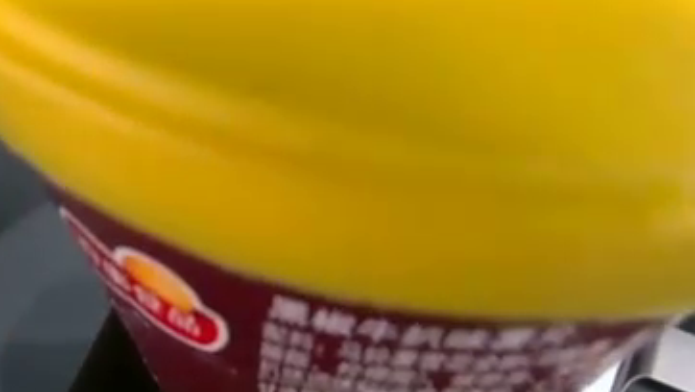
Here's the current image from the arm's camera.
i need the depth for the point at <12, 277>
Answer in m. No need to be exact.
About 0.23 meters.
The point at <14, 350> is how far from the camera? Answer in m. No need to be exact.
About 0.21 meters.
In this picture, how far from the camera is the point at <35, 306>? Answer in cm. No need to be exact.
About 22 centimeters.
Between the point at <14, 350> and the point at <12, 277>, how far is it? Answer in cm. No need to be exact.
About 3 centimeters.
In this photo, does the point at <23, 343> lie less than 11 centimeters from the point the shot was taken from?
No.
